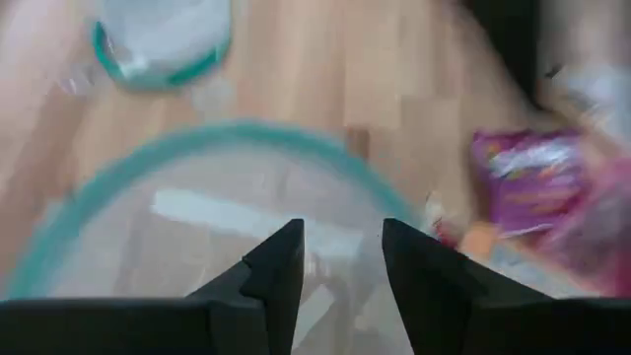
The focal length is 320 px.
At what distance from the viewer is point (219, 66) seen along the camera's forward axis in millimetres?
280

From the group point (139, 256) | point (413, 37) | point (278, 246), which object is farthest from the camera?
point (413, 37)

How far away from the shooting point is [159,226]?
0.743 ft

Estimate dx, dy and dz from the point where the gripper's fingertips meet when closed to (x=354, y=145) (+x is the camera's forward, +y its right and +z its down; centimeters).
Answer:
(14.9, 2.0, -4.6)

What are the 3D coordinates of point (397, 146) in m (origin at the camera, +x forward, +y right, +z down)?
(0.260, 0.065, -0.027)

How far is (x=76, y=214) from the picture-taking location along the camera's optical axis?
224 mm

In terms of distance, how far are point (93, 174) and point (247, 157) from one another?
0.377 feet

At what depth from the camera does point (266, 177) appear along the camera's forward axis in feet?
0.814

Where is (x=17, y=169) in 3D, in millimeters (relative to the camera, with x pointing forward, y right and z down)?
(233, -222, -7)

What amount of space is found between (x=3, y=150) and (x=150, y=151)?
0.107m

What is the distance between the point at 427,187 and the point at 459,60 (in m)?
0.137

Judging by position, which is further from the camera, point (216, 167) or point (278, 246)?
point (216, 167)

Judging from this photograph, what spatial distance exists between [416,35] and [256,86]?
16.4 centimetres

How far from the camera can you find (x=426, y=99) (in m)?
0.278

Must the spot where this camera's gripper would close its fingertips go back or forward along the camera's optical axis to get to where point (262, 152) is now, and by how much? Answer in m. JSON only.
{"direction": "forward", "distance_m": 0.145}

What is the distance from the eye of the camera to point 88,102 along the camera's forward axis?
258mm

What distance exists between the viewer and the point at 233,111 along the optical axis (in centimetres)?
26.4

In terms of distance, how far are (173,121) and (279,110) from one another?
8.6cm

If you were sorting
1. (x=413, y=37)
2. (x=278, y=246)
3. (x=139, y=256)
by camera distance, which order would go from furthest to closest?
(x=413, y=37) → (x=139, y=256) → (x=278, y=246)

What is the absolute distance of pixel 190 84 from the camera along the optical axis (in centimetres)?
27.1

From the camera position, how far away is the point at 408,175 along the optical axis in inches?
9.88

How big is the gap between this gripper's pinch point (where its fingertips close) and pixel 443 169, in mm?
171

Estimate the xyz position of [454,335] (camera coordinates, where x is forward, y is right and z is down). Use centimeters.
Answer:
(6.4, 2.7, 3.2)

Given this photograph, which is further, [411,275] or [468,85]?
[468,85]

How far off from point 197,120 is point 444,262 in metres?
0.235

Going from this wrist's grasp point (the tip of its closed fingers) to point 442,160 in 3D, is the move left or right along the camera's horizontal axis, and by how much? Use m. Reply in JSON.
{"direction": "right", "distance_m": 0.090}

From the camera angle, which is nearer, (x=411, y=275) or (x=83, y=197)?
(x=411, y=275)
